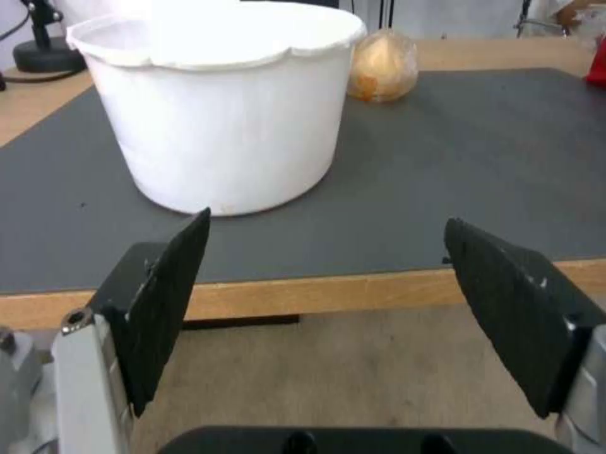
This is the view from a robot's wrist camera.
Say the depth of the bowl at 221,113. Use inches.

7.4 inches.

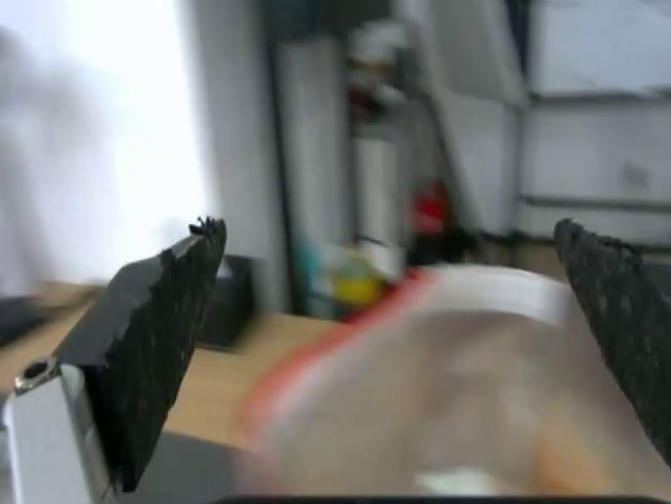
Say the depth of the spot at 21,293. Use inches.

40.6 inches.

